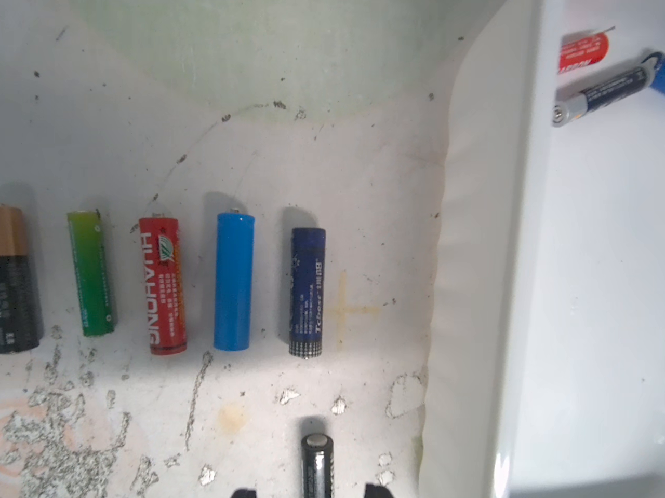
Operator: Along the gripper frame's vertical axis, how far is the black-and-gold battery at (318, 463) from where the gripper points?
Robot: down by 3.5 centimeters
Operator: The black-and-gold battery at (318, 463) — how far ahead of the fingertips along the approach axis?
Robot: 3.5 centimeters
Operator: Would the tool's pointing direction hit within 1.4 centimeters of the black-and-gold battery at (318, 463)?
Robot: nope
